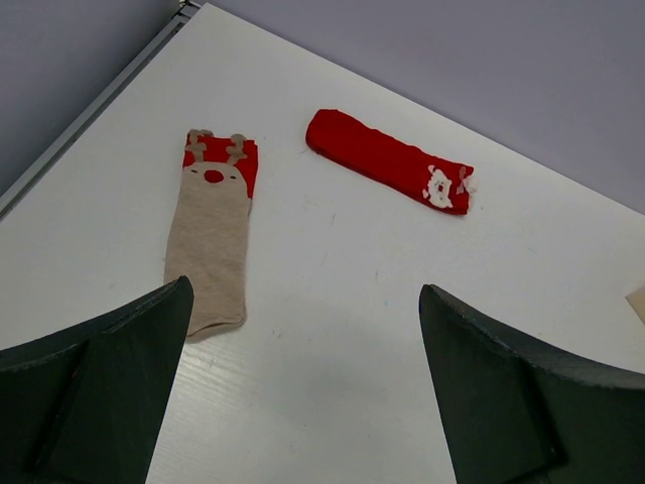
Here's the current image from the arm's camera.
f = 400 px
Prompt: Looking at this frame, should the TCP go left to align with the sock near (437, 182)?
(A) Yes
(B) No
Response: B

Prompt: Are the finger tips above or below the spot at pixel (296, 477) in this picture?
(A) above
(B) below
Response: A

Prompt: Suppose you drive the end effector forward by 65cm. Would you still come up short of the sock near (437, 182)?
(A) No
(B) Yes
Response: A

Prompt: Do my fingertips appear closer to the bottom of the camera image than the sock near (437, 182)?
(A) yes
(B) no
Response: A

